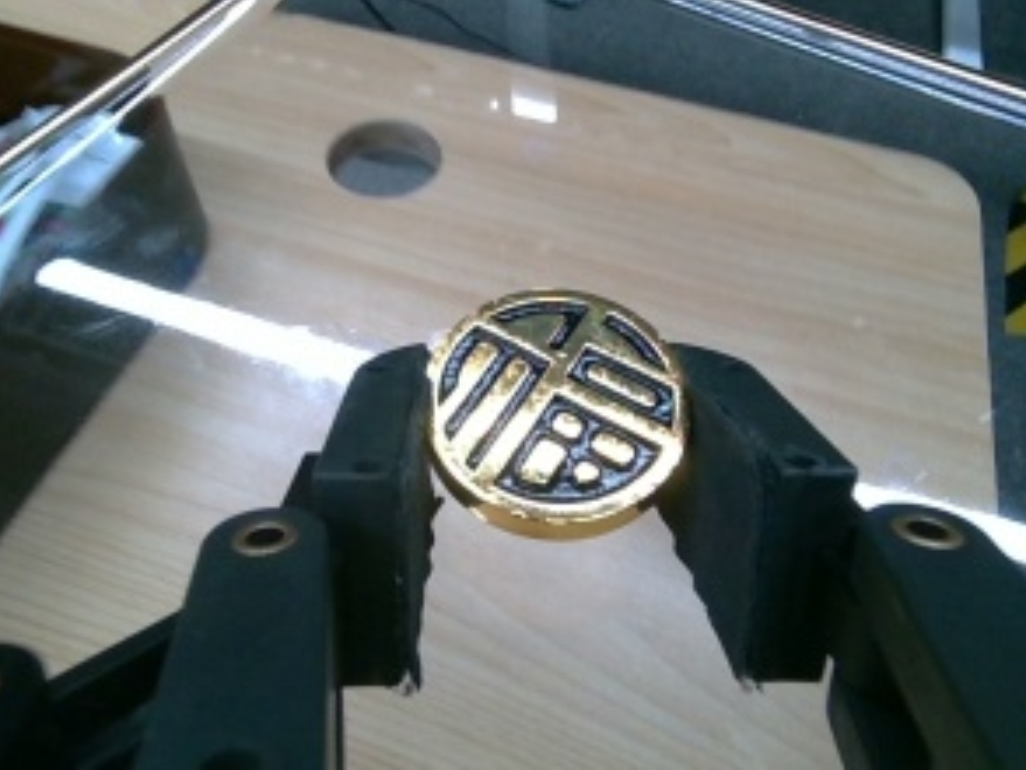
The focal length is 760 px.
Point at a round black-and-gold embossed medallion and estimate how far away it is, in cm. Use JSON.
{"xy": [558, 421], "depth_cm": 9.0}
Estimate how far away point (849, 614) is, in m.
0.071
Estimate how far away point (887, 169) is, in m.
0.339
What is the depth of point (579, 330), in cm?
9.5
